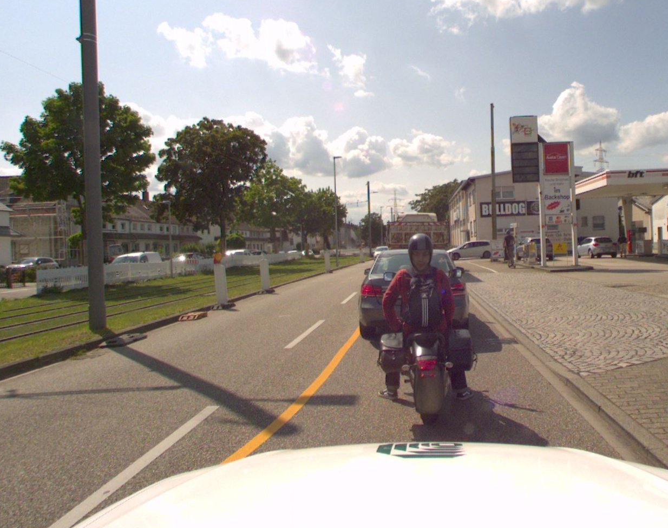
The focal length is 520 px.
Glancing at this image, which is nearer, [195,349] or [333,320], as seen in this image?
[195,349]

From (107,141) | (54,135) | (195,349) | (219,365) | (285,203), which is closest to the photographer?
(219,365)

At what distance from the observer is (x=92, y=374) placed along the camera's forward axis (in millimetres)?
7636

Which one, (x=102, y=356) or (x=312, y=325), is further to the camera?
(x=312, y=325)

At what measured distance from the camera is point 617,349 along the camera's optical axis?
21.5 feet

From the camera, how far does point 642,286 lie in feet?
45.6

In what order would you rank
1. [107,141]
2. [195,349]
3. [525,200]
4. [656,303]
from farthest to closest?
[525,200] → [107,141] → [656,303] → [195,349]

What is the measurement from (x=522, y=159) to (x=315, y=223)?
176 feet

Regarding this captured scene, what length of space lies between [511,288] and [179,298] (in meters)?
11.3

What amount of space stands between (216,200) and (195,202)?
1.97 metres

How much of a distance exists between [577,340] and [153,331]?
27.4 ft

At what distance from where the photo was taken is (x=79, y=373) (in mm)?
7785

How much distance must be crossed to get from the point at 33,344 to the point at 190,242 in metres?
73.1

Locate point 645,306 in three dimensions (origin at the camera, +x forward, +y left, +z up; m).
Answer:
(9.80, -6.31, -0.86)

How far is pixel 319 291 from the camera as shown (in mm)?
18650

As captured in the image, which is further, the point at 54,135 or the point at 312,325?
the point at 54,135

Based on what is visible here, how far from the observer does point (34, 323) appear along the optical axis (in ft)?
46.7

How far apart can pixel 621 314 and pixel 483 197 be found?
133 feet

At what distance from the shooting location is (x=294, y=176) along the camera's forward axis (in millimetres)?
63905

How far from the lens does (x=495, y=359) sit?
6.74 m

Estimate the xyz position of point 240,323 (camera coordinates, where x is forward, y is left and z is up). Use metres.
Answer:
(11.67, 1.88, -1.23)

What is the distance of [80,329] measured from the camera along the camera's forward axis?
1212 centimetres

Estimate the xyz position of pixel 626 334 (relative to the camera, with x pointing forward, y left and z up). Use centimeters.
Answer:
(743, -445, -107)
